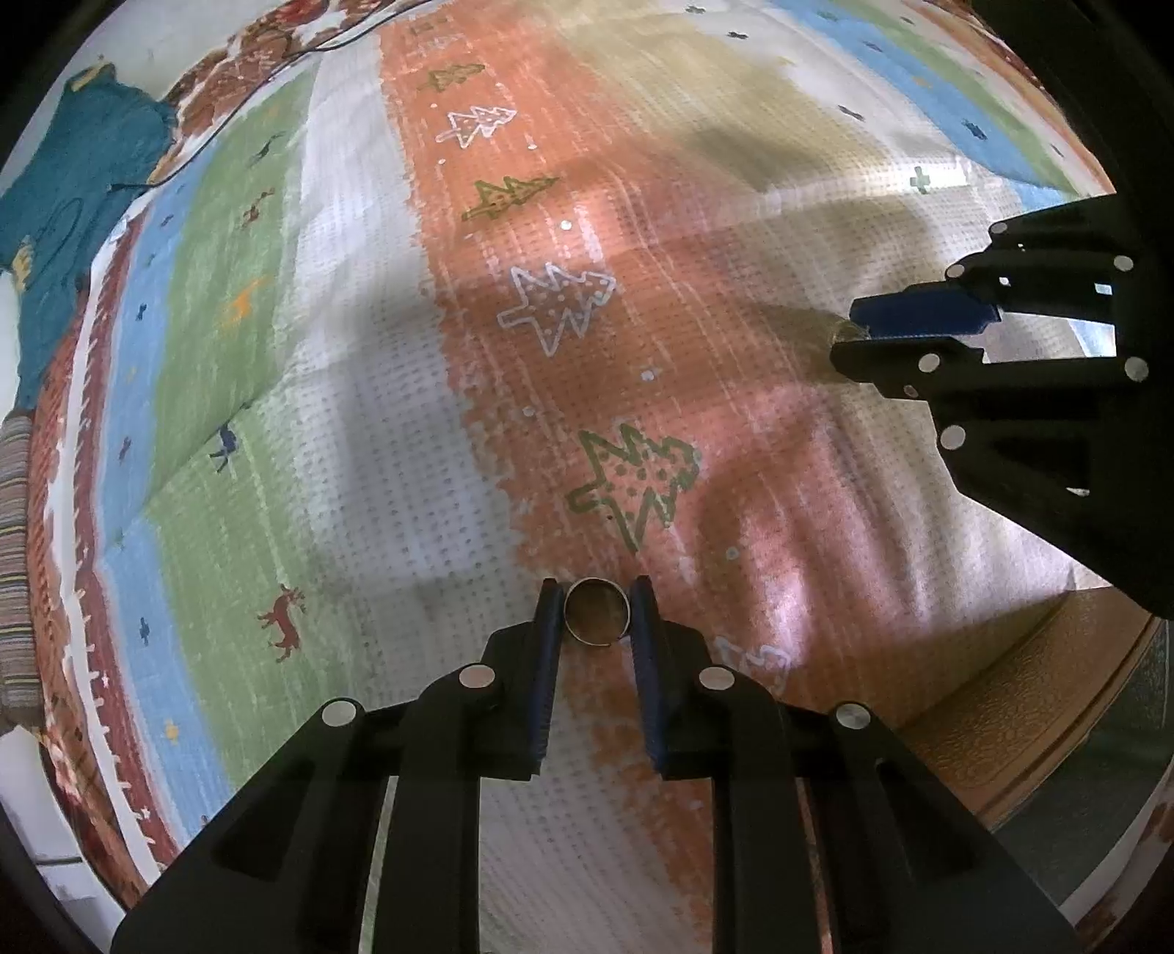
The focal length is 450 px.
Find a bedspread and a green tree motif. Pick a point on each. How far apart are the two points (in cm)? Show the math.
Bedspread: at (366, 410), depth: about 13.9 cm
Green tree motif: at (632, 481), depth: about 13.1 cm
Offset in the image plane: about 9.3 cm
Depth offset = 13.9 - 13.1 = 0.8 cm
Distance = sqrt(offset in the image plane^2 + depth offset^2) = sqrt(9.3^2 + 0.8^2) = 9.3 cm
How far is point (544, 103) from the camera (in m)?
0.168
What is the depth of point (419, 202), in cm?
16.0
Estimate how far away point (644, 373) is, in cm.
13.9
